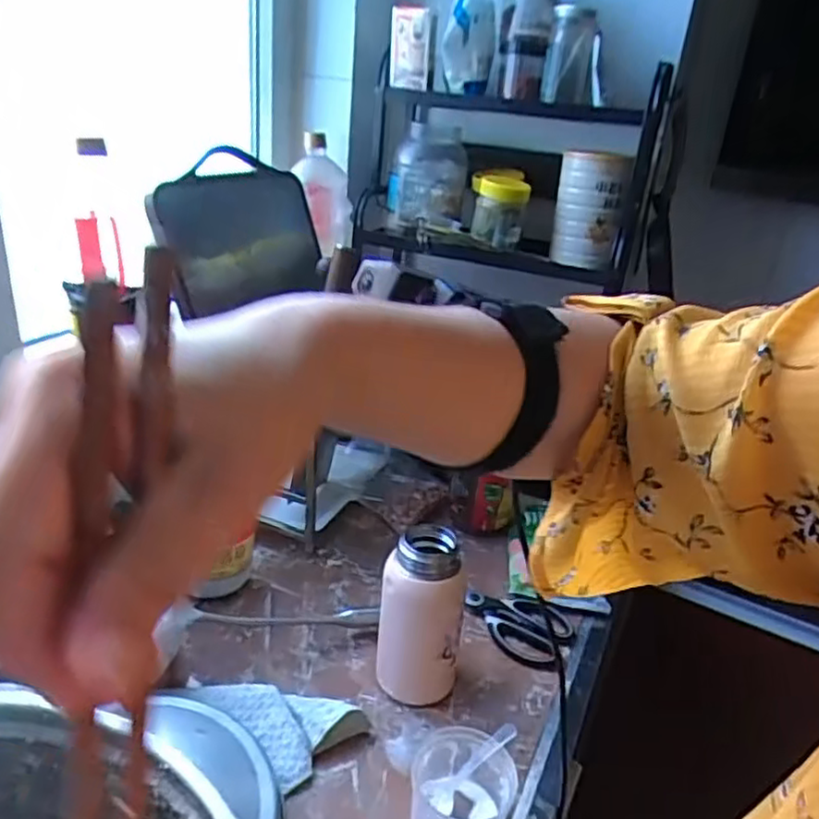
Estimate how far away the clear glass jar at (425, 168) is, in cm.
97.9
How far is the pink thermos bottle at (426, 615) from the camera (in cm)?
63.7
